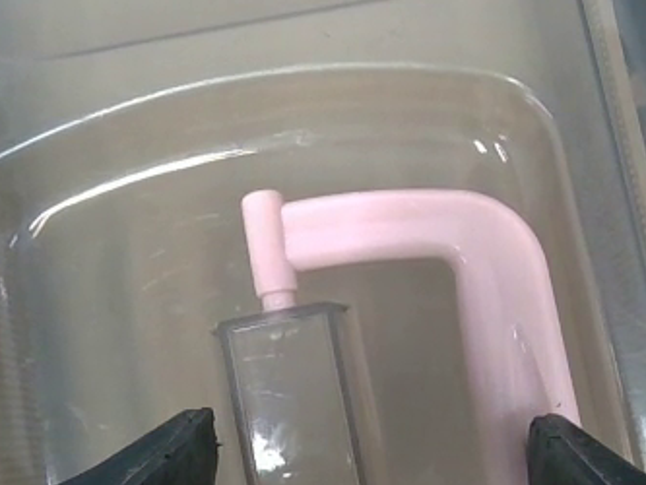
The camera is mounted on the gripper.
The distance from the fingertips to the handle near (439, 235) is 4.0 cm.
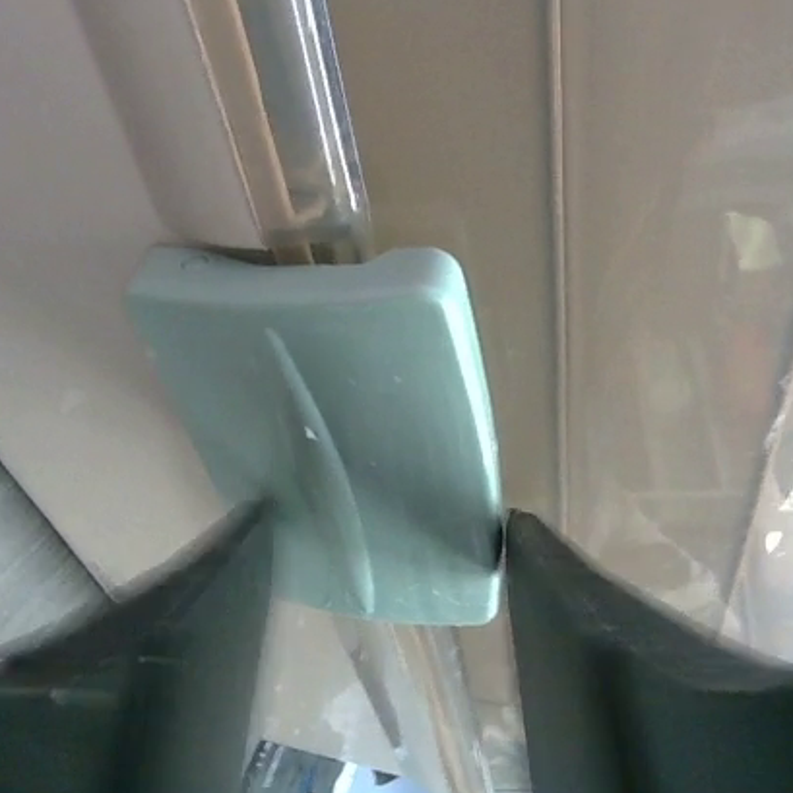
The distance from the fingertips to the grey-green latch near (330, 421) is 3.5 cm.
